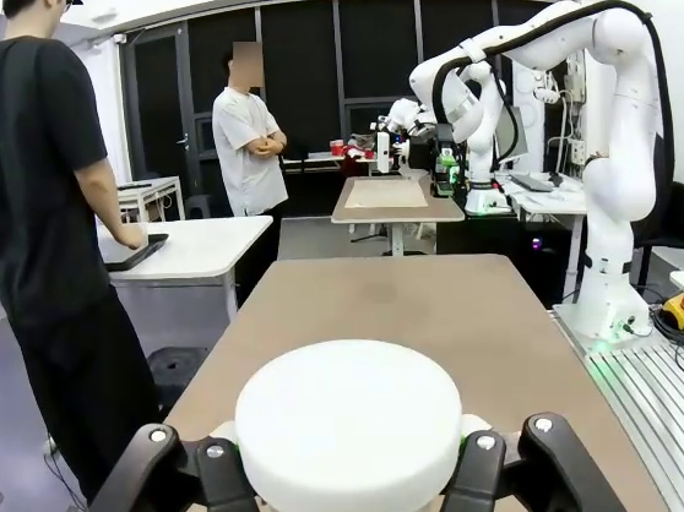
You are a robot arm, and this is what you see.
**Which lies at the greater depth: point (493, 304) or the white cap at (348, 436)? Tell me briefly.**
Point (493, 304) is farther.

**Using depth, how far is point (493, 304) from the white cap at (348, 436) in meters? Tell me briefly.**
Best guess: 0.78 metres.

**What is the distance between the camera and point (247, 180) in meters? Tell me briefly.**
Around 2.41 metres.

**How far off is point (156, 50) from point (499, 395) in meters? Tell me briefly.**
Around 5.32 metres.

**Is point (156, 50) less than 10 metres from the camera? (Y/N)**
Y

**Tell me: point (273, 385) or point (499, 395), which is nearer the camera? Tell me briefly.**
Pretty sure it's point (273, 385).

